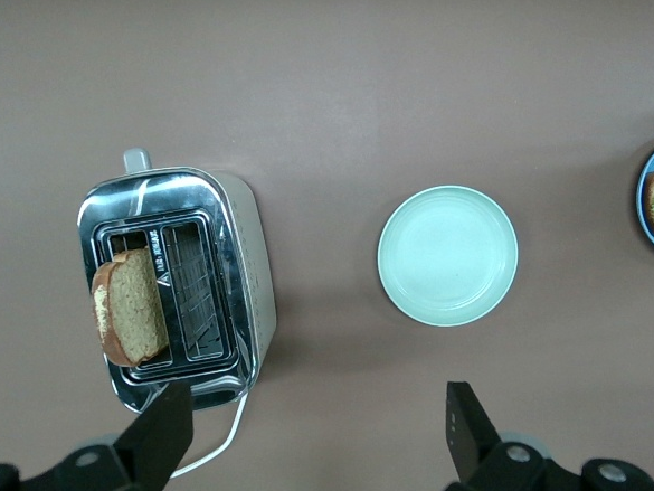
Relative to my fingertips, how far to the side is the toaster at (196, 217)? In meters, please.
left: 0.139
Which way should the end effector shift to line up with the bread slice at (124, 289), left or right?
left
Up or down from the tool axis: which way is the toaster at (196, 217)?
up
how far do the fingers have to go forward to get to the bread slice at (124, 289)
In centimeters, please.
23.9
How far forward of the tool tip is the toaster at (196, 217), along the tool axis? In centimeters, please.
26.4
